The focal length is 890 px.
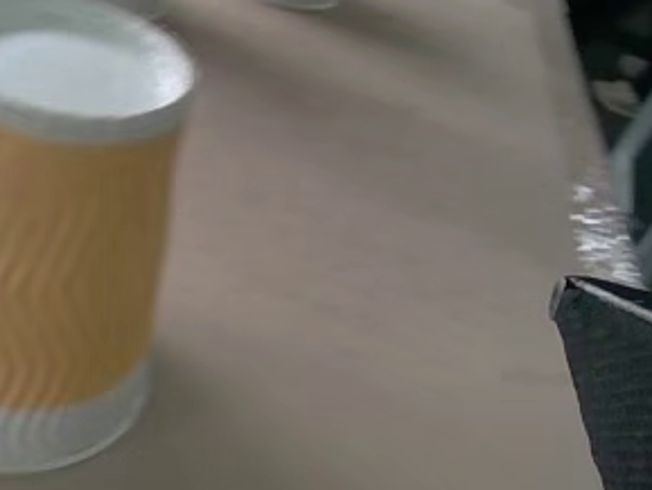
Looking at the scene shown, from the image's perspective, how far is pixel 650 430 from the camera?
88mm

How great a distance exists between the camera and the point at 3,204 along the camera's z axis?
0.15 meters

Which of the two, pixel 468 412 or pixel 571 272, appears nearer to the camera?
pixel 468 412

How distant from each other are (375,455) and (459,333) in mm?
67

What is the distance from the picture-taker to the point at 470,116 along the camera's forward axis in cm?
41.6

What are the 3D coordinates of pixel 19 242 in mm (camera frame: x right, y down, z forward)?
(-56, -1, 156)

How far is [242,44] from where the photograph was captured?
1.324 ft

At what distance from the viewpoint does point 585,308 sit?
103mm

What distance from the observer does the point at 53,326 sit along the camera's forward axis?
166 mm

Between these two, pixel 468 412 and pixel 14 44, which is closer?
pixel 14 44

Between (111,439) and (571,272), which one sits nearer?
(111,439)

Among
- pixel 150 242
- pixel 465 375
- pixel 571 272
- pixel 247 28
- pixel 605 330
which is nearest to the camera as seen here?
pixel 605 330

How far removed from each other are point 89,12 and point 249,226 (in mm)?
122

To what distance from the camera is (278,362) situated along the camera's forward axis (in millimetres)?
244

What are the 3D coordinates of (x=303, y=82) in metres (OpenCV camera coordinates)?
(-0.011, -0.070, 0.393)

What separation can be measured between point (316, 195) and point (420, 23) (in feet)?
0.66

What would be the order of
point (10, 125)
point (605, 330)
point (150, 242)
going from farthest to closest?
point (150, 242) > point (10, 125) > point (605, 330)

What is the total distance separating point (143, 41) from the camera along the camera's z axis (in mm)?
180

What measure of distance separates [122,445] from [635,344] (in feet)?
0.45

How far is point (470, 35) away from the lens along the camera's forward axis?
1.633 feet

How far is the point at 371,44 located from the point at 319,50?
0.03 m

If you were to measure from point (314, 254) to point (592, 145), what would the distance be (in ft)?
0.63

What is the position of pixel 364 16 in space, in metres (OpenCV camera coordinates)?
(0.018, -0.117, 0.475)
